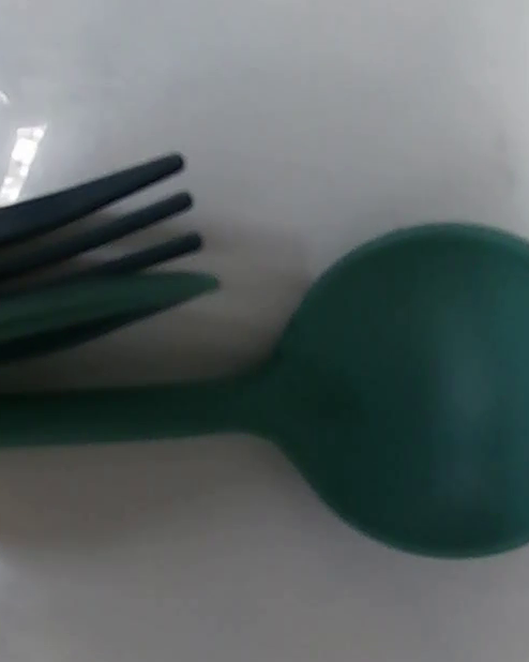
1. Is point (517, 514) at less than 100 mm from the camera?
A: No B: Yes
B
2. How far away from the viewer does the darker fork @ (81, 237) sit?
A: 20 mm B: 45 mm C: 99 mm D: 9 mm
C
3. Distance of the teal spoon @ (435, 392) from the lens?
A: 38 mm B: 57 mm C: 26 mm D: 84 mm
D
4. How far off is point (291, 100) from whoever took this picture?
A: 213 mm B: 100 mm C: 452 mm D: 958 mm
B
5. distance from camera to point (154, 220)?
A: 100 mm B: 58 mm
A
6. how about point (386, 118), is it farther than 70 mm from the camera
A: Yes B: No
A
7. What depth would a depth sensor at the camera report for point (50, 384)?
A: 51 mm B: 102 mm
B
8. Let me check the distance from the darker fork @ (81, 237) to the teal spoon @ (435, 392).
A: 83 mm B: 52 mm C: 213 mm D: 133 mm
B
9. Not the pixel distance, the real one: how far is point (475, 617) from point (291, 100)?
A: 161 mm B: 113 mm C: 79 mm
C
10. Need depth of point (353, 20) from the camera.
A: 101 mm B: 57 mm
A
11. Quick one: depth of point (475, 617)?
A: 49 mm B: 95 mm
B
